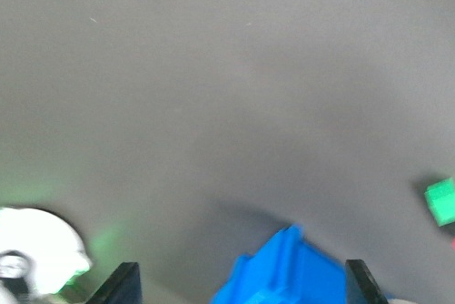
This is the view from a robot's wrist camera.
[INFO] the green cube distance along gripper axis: 284 mm
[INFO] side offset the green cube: right by 244 mm
